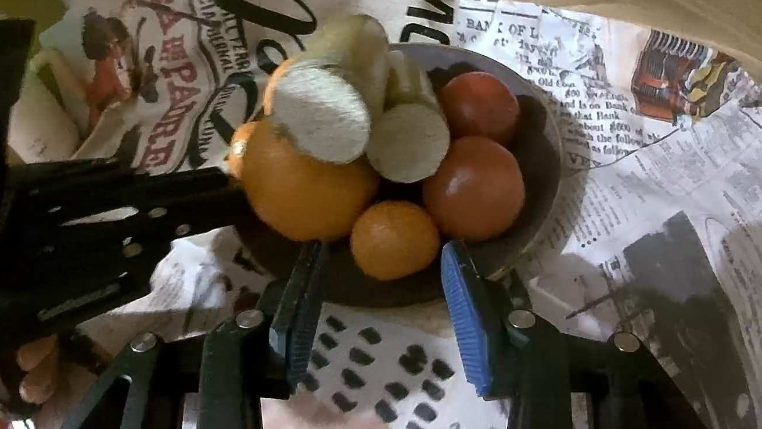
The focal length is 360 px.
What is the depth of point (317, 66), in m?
0.106
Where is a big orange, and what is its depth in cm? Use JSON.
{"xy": [309, 200], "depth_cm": 14.5}
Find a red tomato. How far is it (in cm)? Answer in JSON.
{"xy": [474, 197], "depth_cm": 14.2}
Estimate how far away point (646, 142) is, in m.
0.198
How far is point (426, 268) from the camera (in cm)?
15.1
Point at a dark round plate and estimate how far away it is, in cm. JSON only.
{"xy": [535, 147], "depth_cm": 18.7}
